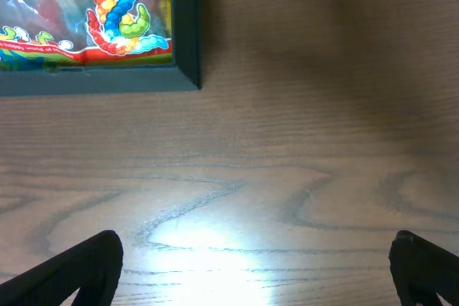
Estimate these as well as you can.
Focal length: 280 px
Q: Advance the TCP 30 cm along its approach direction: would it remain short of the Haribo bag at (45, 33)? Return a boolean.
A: false
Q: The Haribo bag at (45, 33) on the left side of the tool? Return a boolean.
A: true
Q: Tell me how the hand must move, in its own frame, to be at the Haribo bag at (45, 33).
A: 13.5 cm left, 6.7 cm up, 11.8 cm forward
